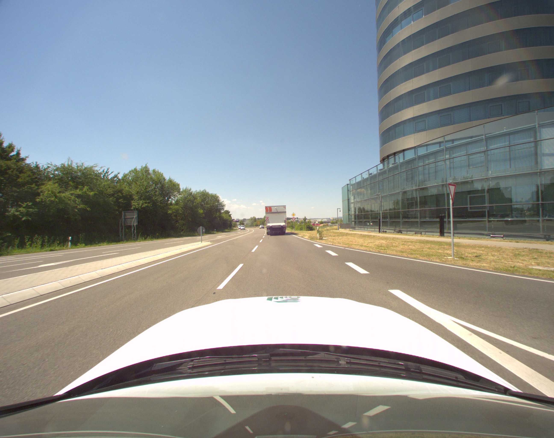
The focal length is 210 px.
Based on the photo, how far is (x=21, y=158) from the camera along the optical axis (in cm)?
2200

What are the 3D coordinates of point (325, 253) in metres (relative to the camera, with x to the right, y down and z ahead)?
(2.00, 1.59, 9.38)

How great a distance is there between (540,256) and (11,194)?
120ft

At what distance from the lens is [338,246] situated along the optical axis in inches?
466

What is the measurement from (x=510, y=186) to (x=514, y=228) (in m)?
3.23

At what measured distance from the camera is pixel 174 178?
40262mm

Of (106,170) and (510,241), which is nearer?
(510,241)

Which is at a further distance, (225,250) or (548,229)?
(548,229)

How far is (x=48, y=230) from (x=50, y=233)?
0.86 meters

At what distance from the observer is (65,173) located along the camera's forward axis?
78.3ft

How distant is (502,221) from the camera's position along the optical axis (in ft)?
53.8

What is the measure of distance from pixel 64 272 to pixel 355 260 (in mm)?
9238

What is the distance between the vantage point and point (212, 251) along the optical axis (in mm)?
11106

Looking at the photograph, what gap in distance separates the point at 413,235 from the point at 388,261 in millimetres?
14560

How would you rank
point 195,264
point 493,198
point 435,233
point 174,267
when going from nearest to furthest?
1. point 174,267
2. point 195,264
3. point 493,198
4. point 435,233

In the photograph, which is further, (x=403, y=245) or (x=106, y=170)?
(x=106, y=170)

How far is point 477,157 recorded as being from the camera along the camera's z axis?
17.6m

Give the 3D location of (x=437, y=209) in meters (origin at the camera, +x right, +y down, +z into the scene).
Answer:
(14.90, -0.76, 19.76)

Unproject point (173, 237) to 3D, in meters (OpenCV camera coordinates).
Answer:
(-17.23, 3.12, 33.13)

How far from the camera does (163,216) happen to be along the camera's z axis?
41.2 meters

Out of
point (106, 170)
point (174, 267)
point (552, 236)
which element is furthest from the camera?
point (106, 170)

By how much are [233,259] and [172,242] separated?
1507cm

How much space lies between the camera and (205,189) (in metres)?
58.4
